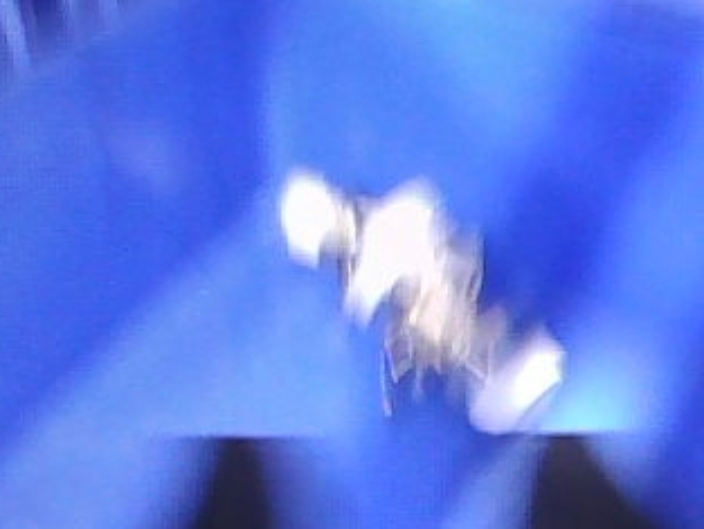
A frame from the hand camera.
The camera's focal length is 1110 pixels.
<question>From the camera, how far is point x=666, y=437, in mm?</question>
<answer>487</answer>
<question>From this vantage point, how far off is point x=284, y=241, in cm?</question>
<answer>57.2</answer>
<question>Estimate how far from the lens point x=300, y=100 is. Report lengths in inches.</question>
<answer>22.0</answer>
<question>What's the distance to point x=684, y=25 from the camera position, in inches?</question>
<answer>17.8</answer>
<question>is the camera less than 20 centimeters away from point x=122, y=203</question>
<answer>No.</answer>
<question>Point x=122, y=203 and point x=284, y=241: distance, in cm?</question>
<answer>10.8</answer>
